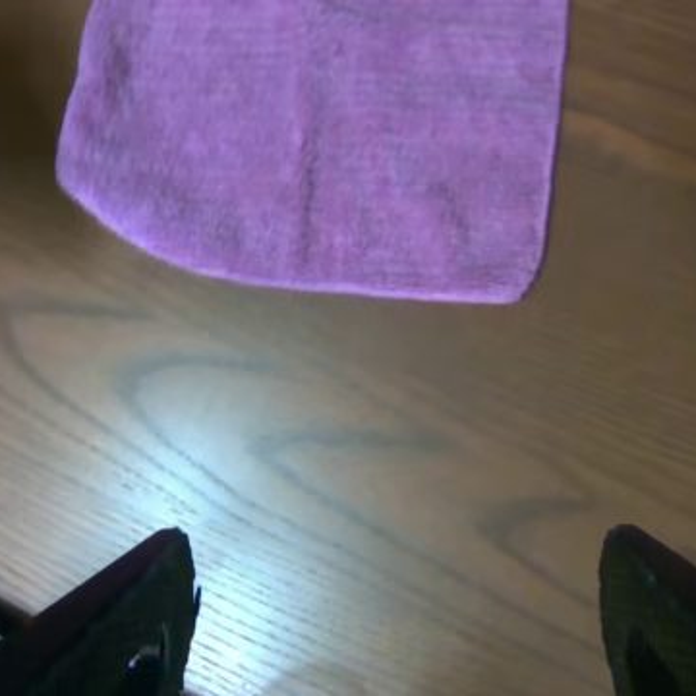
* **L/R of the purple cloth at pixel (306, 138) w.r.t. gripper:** Left.
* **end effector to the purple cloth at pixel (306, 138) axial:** 311mm.
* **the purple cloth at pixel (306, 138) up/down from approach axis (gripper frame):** 29mm up.
